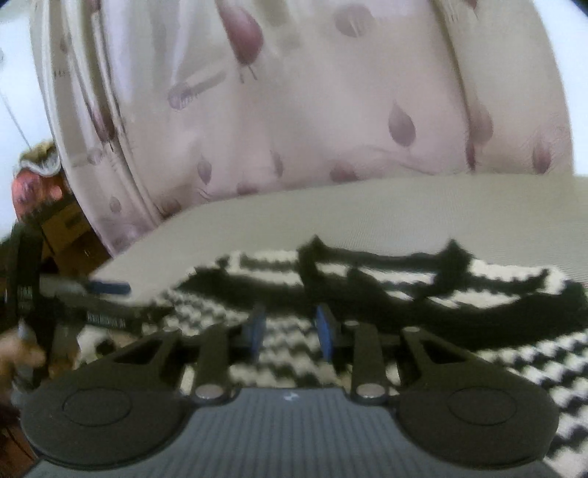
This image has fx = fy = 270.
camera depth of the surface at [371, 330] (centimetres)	8.6
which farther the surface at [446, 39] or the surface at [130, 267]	surface at [130, 267]
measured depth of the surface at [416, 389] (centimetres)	5.1
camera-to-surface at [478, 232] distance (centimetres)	26.9
